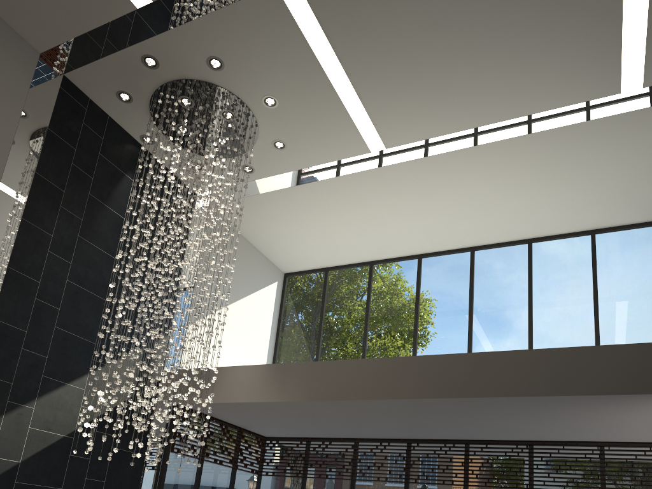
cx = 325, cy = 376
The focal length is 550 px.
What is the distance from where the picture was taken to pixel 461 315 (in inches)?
336

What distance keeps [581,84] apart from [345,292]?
16.0ft

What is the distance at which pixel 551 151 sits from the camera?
21.6ft

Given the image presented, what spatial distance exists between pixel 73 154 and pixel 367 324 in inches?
194

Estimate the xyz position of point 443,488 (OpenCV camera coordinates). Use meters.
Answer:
(1.69, 1.60, 7.88)

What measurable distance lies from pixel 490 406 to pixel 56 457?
4718 millimetres

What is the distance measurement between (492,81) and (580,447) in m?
4.59

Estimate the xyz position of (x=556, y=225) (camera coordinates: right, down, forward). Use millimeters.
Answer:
(3364, -2196, 8001)

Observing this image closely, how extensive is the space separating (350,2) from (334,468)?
609 centimetres

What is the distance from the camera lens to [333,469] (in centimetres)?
873

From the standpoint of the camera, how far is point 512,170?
274 inches

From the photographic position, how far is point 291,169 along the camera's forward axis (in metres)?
7.37

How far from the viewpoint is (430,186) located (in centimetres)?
744

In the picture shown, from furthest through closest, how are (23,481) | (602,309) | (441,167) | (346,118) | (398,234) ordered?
1. (398,234)
2. (602,309)
3. (441,167)
4. (346,118)
5. (23,481)

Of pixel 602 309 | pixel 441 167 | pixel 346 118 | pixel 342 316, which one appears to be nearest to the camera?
pixel 346 118

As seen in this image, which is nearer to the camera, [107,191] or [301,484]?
[107,191]

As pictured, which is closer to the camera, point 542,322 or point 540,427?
point 540,427

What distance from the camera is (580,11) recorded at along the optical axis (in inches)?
192

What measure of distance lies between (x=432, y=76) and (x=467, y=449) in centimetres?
478

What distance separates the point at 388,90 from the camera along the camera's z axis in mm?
5930

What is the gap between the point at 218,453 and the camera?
27.2ft

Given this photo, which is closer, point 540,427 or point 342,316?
point 540,427

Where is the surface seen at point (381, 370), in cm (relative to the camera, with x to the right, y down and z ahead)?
(64, -6, 626)
